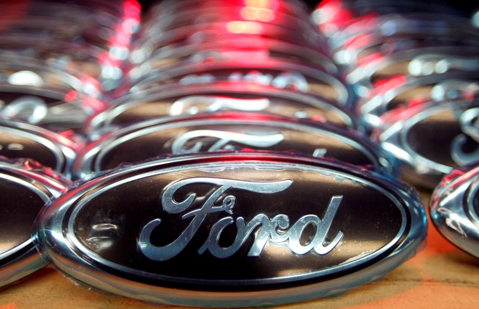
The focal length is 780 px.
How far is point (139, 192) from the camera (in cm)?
48.5
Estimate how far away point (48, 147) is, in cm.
57.9
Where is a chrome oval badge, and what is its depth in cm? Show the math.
Pixel: (226, 139)
Opposite edges: (79, 151), (386, 153)
Size in the image = sqrt((386 - 79)**2 + (153 - 151)**2) = 307 px
Real size ~ 22.0 cm
Depth = focal length * real size / size in the image = 780 * 22.0 / 307 = 55.9 cm
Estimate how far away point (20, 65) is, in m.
0.716
